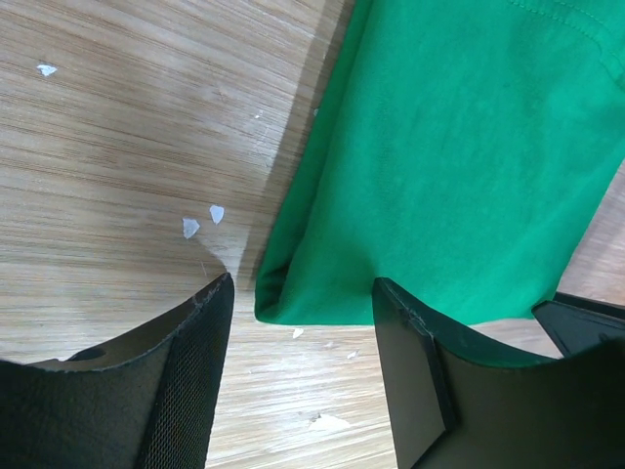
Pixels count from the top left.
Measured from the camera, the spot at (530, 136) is 18.4 cm away.
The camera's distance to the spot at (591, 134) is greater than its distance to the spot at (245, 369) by 3.2 cm.
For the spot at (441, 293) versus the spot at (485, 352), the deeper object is the spot at (441, 293).
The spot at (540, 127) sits 18.5 cm from the camera.
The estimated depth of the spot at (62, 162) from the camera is 10.6 cm.
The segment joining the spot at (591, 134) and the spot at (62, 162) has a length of 24.8 cm.
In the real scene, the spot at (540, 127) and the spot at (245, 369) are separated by 18.3 cm, point to point.
